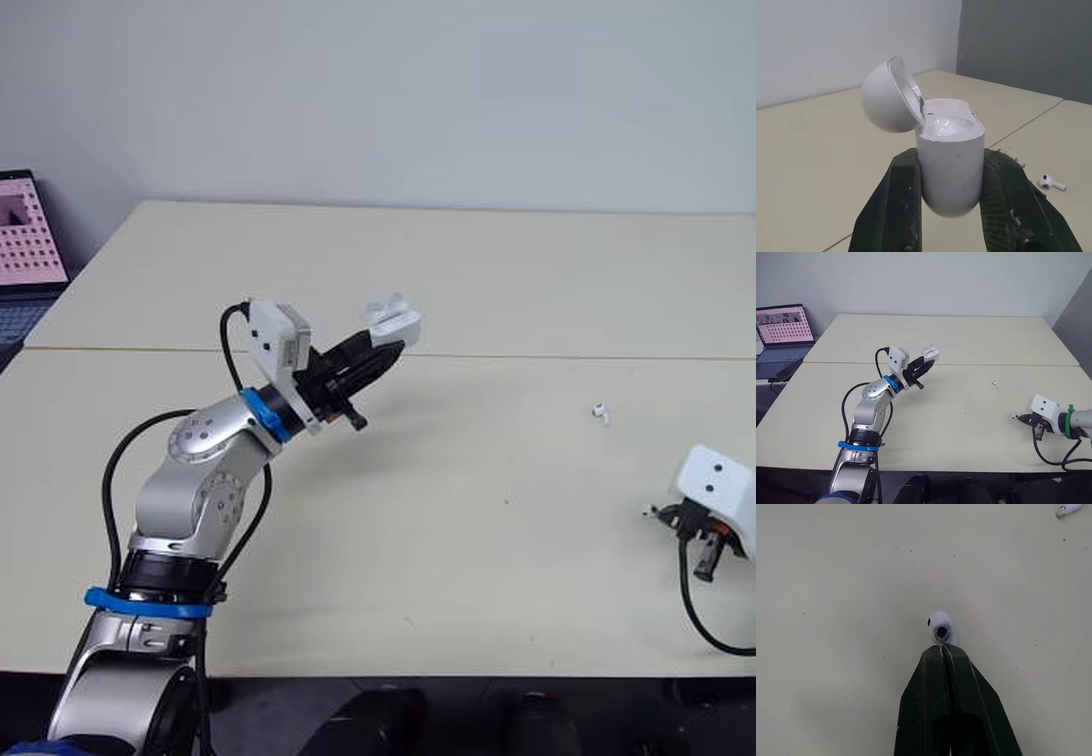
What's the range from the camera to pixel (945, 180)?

Close to 3.1 inches.

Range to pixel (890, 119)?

Roughly 3.1 inches from the viewpoint.

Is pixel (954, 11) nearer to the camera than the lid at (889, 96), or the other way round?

The closer one is the lid at (889, 96).

